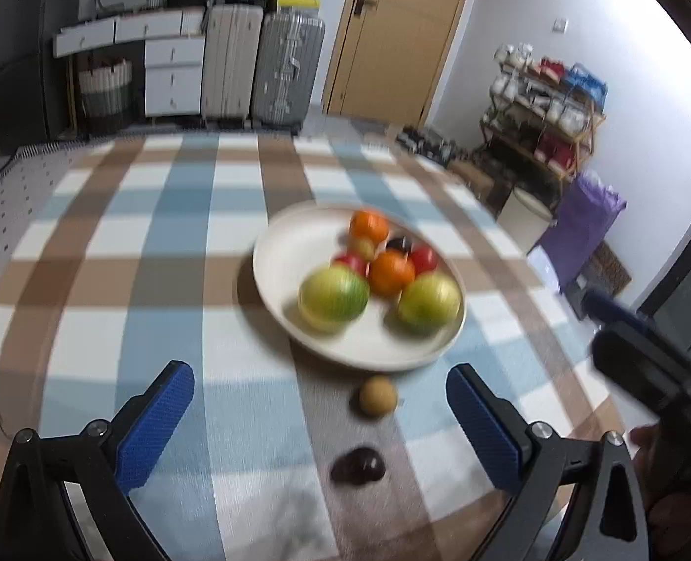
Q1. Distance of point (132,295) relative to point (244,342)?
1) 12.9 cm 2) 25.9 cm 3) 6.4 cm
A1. 1) 12.9 cm

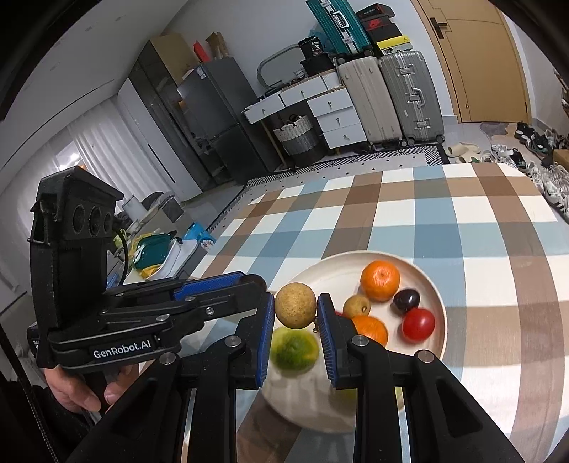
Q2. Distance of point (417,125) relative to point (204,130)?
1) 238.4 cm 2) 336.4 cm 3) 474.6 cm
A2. 1) 238.4 cm

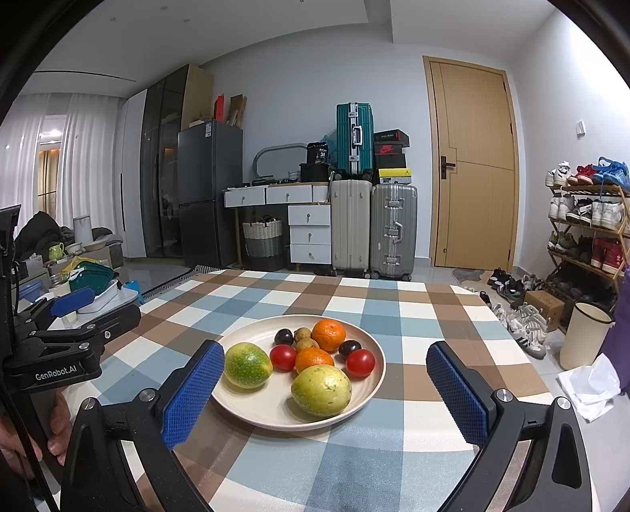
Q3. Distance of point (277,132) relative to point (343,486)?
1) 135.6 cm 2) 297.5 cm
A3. 2) 297.5 cm

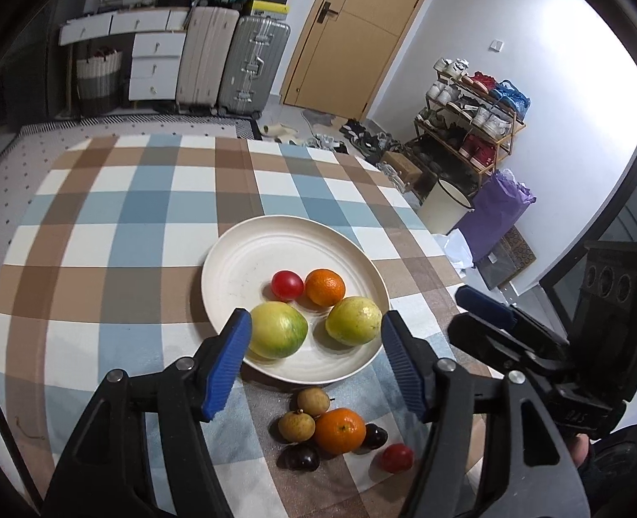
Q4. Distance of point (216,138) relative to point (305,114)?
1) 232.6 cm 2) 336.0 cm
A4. 1) 232.6 cm

